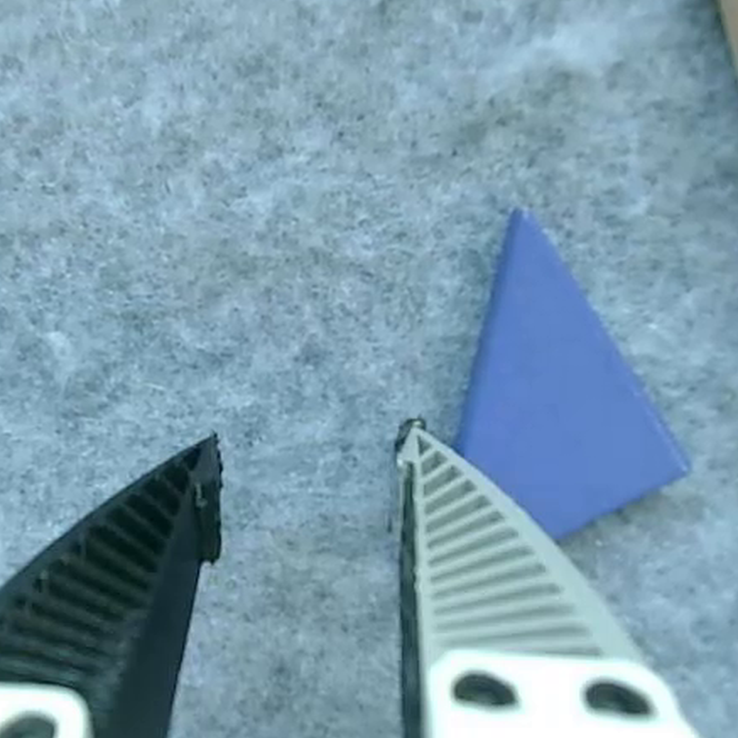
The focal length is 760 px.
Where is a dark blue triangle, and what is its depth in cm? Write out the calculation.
Location: (563, 426)
Endpoints: (460, 432), (608, 338)
Span in pixels = √((608 − 460)² + (432 − 338)²) = 175 px
Real span ≈ 2.6 cm
Distance from the camera = focal length × real span / span in pixels = 760 × 2.6 / 175 = 11.3 cm
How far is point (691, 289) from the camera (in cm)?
11.8
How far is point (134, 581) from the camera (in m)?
0.10
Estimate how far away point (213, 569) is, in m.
0.14
